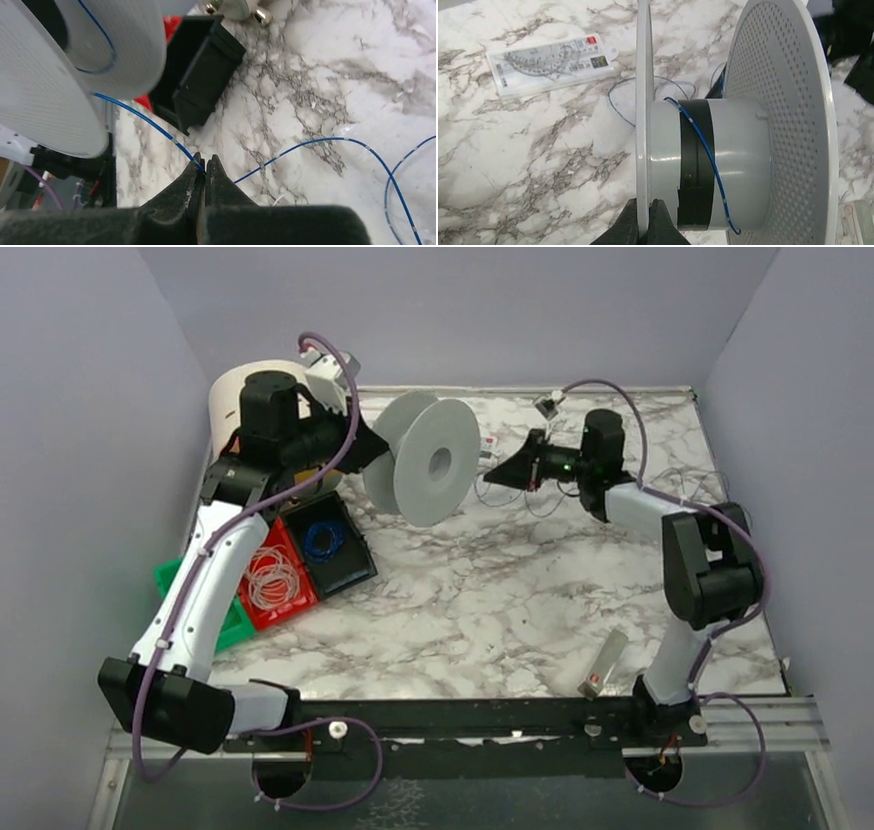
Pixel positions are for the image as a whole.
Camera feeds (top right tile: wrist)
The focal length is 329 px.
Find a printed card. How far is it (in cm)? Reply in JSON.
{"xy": [551, 61], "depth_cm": 50.0}
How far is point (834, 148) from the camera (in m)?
0.110
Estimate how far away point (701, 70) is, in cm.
58.9
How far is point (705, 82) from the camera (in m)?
0.584
